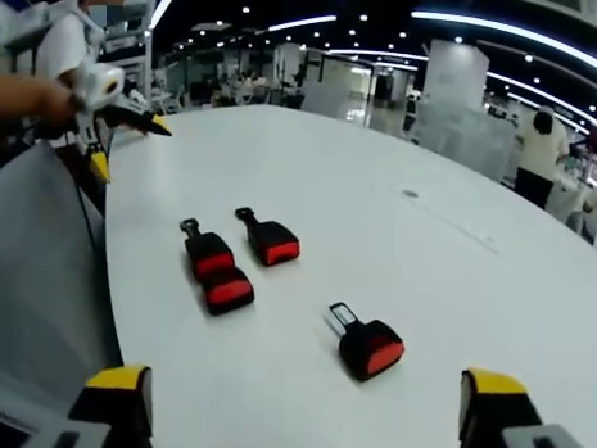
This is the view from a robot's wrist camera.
<question>Pixel x=324, y=428 is how far from the camera?</question>
<answer>17.1 centimetres</answer>
<question>Pixel x=498, y=217 is how far from the camera?</question>
<answer>57.5 centimetres</answer>
<question>Pixel x=403, y=69 is how far from the camera?</question>
<answer>516.0 centimetres</answer>
<question>Pixel x=392, y=389 is how far from the camera?</question>
<answer>20.3 centimetres</answer>
<question>Pixel x=235, y=385 is how far from the camera?</question>
<answer>19.9 centimetres</answer>
<question>Pixel x=470, y=238 is how far from the camera?</question>
<answer>45.9 centimetres</answer>
<question>Give the depth of pixel x=467, y=76 relative to the camera.</question>
<answer>351.0 centimetres</answer>
<question>Next, the distance between pixel x=470, y=238 and pixel x=392, y=389.</question>
<answer>38.1 centimetres</answer>
